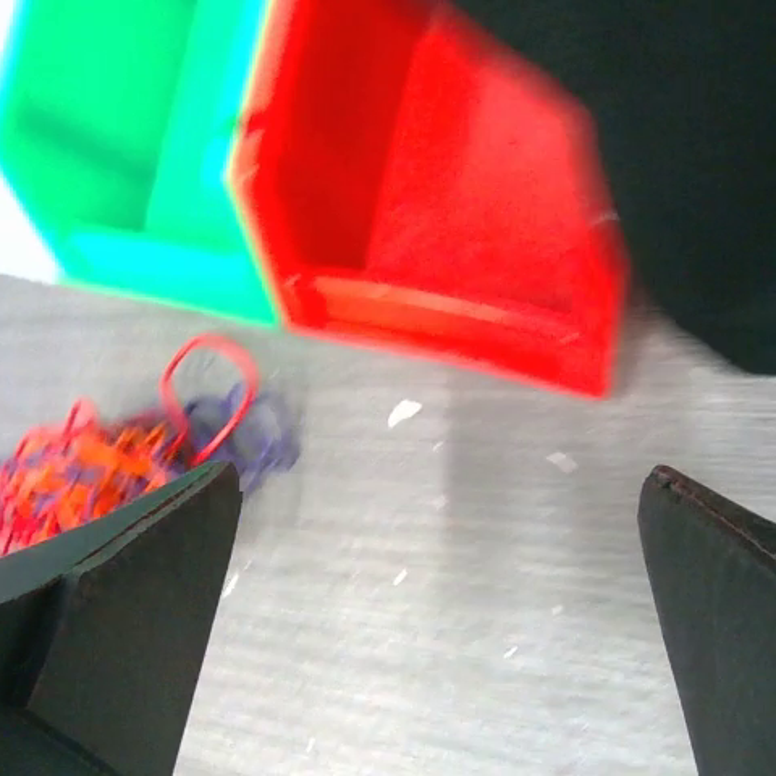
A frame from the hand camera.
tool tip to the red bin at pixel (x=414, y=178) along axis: 161 mm
